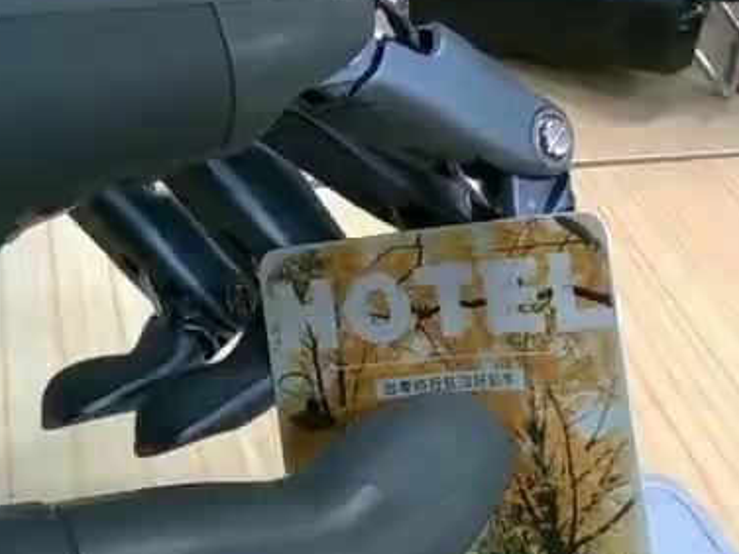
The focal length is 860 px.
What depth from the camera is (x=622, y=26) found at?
340 mm

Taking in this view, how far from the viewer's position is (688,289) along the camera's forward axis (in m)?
0.279

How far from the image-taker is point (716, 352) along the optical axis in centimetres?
25.6

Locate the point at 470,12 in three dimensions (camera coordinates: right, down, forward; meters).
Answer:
(0.045, -0.114, 0.371)

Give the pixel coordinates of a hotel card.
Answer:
[559,523]

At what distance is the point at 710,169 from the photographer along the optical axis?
13.61 inches

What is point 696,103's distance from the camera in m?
0.390

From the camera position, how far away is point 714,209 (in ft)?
1.057

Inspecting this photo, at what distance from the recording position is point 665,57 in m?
0.344

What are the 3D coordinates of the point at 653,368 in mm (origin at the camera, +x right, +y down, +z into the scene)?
(85, 27, 245)

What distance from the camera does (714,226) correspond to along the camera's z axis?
0.312m
